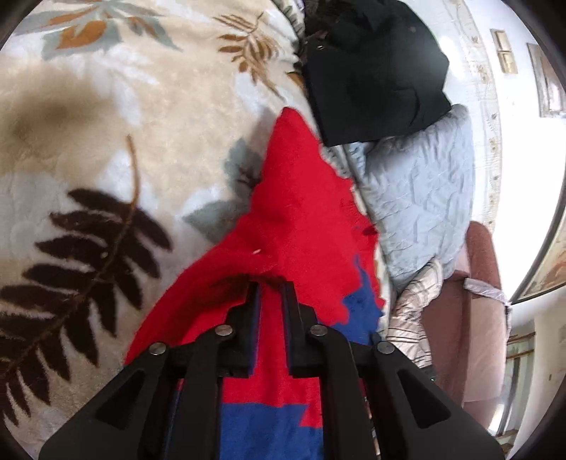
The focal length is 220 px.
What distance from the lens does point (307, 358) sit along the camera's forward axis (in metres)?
0.068

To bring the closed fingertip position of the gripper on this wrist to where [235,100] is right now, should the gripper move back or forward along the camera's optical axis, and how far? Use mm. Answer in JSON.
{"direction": "forward", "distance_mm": 30}

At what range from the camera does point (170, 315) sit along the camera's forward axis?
8.7 cm

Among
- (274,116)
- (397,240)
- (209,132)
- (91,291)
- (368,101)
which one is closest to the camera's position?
(91,291)

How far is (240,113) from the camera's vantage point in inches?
6.50

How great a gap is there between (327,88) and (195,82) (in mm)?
227

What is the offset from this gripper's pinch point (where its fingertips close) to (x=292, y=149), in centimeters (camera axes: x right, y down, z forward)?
(1.7, -10.5, 4.8)

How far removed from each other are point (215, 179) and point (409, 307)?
0.644m

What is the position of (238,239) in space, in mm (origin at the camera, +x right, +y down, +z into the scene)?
(-20, 5, 125)

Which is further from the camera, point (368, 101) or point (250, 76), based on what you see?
point (368, 101)

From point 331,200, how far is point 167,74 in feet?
0.638

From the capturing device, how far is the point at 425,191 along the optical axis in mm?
377

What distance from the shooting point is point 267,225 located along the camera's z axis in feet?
0.433

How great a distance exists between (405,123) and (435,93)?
0.164 meters

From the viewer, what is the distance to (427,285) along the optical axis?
0.532 metres

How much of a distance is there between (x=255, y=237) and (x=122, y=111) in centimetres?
10.7

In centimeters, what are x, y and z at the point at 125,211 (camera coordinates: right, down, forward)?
(-7.1, -1.0, 8.7)

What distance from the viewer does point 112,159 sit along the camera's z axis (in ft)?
0.266

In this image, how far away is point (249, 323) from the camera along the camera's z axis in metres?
0.083

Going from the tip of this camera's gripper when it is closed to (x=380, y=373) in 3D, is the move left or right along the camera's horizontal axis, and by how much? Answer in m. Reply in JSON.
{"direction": "right", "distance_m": 0.036}

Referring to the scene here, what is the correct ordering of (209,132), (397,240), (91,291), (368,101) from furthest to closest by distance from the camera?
(397,240) > (368,101) > (209,132) > (91,291)

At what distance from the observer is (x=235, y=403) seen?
0.348 ft

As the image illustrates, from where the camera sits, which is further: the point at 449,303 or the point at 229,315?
the point at 449,303

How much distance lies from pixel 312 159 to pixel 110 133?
173 millimetres

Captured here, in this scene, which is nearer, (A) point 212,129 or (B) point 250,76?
(A) point 212,129

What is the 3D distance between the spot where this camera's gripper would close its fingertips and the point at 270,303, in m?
0.017

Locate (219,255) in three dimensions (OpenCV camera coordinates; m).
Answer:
(-0.027, 0.012, 0.108)
